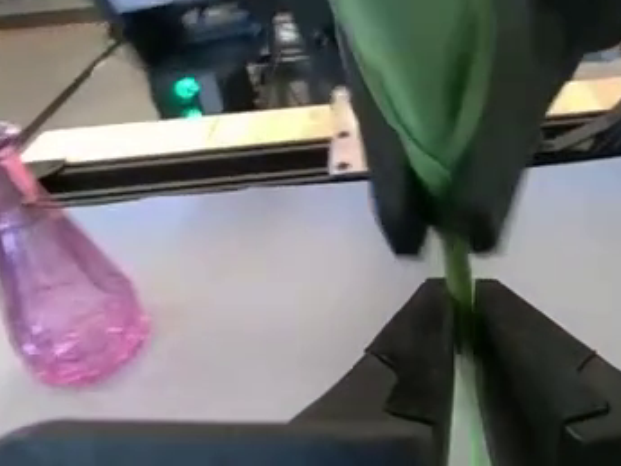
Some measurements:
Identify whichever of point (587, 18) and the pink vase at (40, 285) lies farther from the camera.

The pink vase at (40, 285) is more distant.

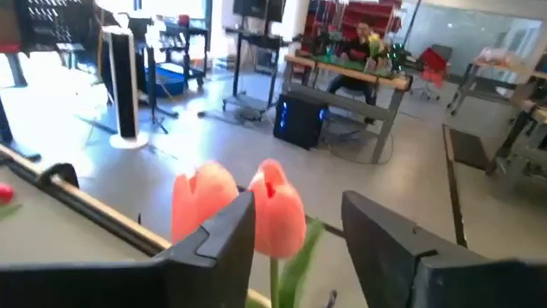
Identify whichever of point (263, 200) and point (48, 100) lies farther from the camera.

Point (48, 100) is more distant.

